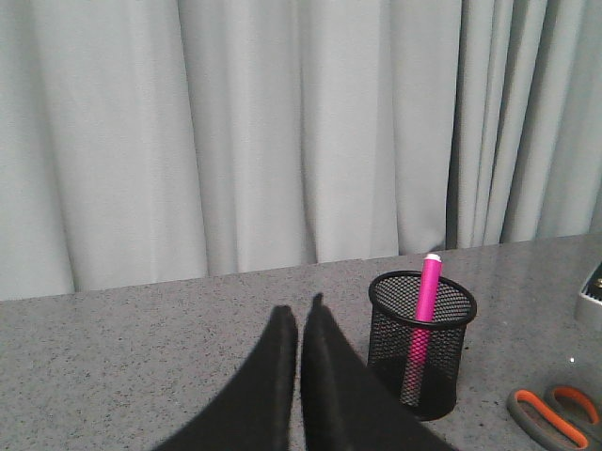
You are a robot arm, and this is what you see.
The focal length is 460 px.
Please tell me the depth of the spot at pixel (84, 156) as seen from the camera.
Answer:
0.557 m or so.
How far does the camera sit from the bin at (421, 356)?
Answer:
It's 0.374 m away.
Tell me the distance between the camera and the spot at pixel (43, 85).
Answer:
It's about 0.522 m away.
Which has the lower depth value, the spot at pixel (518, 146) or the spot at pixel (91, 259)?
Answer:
That would be the spot at pixel (91, 259).
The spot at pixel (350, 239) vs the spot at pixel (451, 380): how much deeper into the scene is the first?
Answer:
Depth difference is 0.271 m.
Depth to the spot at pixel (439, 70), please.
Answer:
The depth is 0.660 m.
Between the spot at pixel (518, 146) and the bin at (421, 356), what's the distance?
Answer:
~0.503 m
